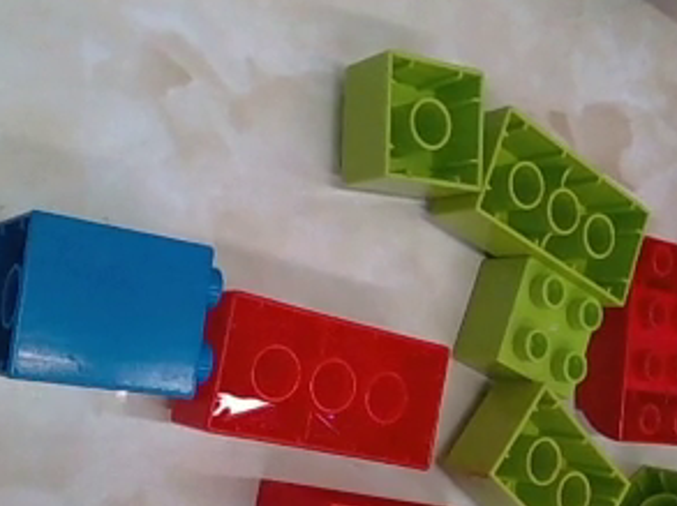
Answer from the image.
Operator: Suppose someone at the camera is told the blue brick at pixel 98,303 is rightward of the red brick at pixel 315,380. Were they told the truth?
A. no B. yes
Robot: A.
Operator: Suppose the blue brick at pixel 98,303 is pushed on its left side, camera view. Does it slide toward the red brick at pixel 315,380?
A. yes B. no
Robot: A.
